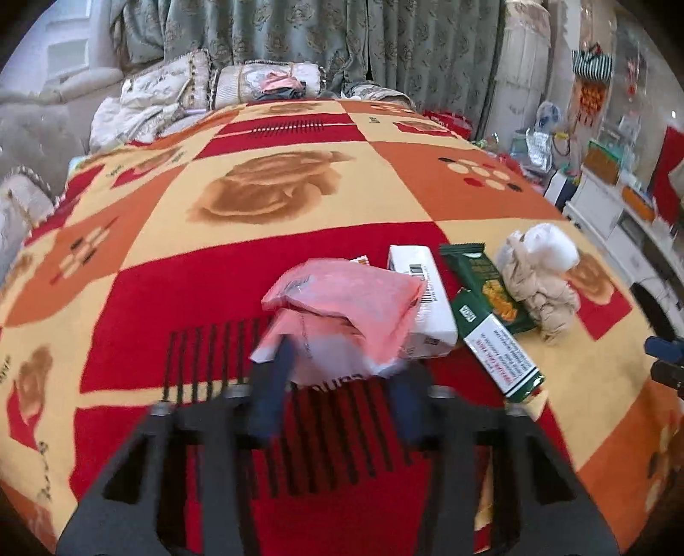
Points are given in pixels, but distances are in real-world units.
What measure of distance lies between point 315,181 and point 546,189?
2.089 m

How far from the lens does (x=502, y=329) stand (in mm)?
128

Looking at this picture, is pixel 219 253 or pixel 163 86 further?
pixel 163 86

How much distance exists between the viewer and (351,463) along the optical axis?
4.12 inches

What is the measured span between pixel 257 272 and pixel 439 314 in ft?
0.426

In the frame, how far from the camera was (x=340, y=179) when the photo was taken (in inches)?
11.84

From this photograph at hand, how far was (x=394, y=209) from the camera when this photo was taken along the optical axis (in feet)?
0.856

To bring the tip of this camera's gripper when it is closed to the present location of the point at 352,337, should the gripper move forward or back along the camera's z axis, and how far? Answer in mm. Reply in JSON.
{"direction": "back", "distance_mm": 32}

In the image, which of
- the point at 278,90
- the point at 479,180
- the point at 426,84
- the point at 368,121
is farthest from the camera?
the point at 426,84

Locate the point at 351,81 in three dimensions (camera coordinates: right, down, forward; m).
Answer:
(0.088, -1.286, 1.357)

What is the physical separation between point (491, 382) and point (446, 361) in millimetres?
34

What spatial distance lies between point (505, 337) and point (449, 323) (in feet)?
0.120

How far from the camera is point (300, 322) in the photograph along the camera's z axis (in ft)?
0.354

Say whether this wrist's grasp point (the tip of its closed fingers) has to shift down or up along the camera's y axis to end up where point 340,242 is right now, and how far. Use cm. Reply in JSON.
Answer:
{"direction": "up", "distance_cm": 6.6}

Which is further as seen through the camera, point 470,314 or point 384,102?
point 384,102

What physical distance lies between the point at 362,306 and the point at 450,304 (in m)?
0.078

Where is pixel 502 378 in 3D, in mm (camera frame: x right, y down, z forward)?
(91, 55, 118)

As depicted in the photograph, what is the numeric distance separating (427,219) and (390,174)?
4.12 inches

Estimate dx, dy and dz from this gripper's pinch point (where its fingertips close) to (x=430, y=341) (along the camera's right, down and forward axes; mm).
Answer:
(49, -2, 1)

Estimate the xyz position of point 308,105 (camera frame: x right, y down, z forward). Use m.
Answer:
(-0.090, -0.535, 0.682)

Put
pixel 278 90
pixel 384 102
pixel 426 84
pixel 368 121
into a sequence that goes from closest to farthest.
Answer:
pixel 368 121 < pixel 384 102 < pixel 278 90 < pixel 426 84

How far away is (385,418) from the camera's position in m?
0.122

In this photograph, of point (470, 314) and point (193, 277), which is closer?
point (470, 314)

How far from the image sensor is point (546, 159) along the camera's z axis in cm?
140.3

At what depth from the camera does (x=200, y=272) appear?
18.7 centimetres

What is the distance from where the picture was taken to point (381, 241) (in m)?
0.223

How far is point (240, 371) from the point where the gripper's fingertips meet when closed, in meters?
0.058
